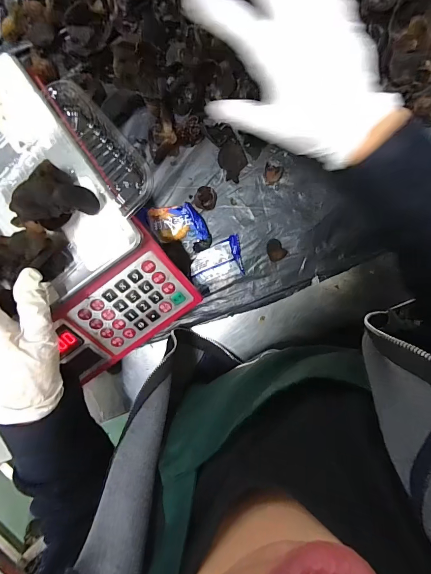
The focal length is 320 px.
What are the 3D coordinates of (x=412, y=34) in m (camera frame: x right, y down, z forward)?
(0.207, -0.267, 0.341)

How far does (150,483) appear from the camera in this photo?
0.264m

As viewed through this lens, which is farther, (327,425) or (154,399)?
(154,399)

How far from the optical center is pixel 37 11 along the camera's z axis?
0.383 metres

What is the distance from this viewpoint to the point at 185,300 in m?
0.375

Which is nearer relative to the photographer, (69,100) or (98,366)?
(69,100)

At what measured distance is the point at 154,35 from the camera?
34.8 centimetres

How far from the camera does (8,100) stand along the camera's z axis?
0.308 meters

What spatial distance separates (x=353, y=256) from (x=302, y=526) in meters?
0.293

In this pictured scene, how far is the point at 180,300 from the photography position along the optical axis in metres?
0.375

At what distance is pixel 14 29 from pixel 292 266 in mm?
448

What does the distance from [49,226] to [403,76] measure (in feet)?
1.293

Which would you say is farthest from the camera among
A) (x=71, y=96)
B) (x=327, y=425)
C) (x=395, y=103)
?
(x=71, y=96)

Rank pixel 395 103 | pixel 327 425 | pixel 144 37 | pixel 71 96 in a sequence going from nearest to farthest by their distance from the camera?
pixel 327 425 < pixel 395 103 < pixel 71 96 < pixel 144 37

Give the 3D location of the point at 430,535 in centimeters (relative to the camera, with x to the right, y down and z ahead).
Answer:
(10.6, 12.3, 15.9)

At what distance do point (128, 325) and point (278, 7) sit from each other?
1.076 ft

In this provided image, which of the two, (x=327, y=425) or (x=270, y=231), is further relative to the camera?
(x=270, y=231)

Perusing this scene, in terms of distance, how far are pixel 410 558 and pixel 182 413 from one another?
0.208 meters

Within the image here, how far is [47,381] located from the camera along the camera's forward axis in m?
0.291

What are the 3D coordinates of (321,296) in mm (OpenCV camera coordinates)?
(133, 12, 406)

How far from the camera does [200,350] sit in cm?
42.3

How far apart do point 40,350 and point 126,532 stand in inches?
6.24

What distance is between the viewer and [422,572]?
154 mm
